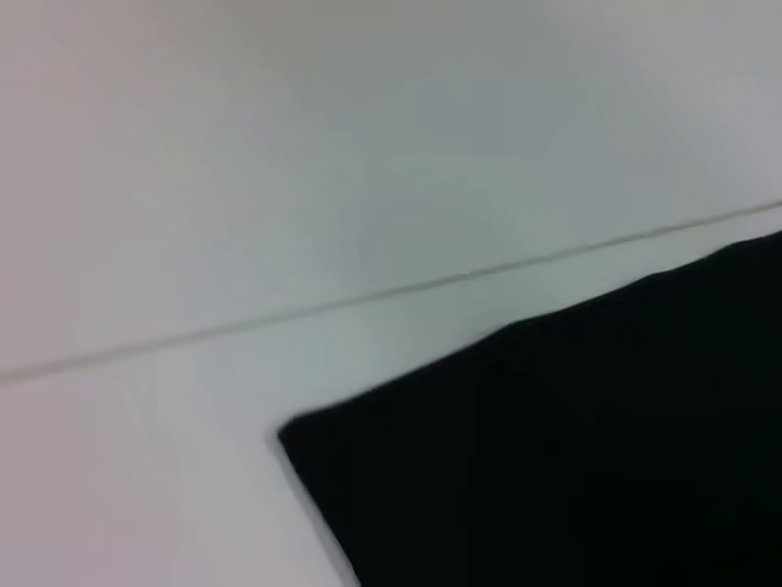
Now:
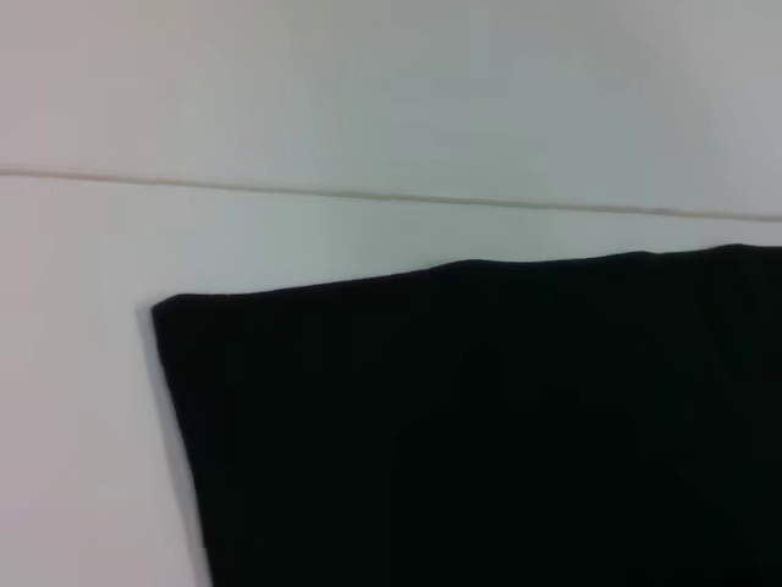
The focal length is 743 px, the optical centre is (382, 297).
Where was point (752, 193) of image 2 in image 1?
[737, 192]
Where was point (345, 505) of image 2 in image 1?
[475, 558]
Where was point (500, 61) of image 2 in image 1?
[490, 133]
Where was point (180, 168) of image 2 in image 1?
[261, 305]
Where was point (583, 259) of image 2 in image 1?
[608, 294]
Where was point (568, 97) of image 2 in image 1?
[556, 149]
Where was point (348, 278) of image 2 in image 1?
[420, 363]
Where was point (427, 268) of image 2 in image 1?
[481, 337]
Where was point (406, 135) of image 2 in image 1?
[431, 223]
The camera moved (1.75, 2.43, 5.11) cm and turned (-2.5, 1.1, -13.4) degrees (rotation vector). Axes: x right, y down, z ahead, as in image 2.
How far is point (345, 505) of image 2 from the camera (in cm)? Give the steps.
In image 1: (475, 558)
Lens distortion: small
With the camera's turn undone = (475, 558) rotated by (2.5, -1.1, 13.4) degrees = (401, 535)
Disparity in x = 401 − 345 = 56 px
Pixels from centre = 401 − 382 = 19 px
Depth = (focal length × move right − pixels from centre × move ahead) / disparity = (743 × 1.75 − 19 × 5.11) / 56 = (1300.25 − 97.09) / 56 = 1203.16 / 56 = 21.5 cm
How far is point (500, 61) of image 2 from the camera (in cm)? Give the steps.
In image 1: (490, 133)
Lens distortion: small
With the camera's turn undone = (490, 133) rotated by (2.5, -1.1, 13.4) degrees = (516, 128)
Disparity in y = 128 − 61 = 67 px
Pixels from centre = 128 − 297 = -169 px
Depth = (focal length × move down − pixels from centre × move ahead) / disparity = (743 × 2.43 − (-169) × 5.11) / 67 = (1805.49 − (-863.59)) / 67 = 2669.08 / 67 = 39.8 cm
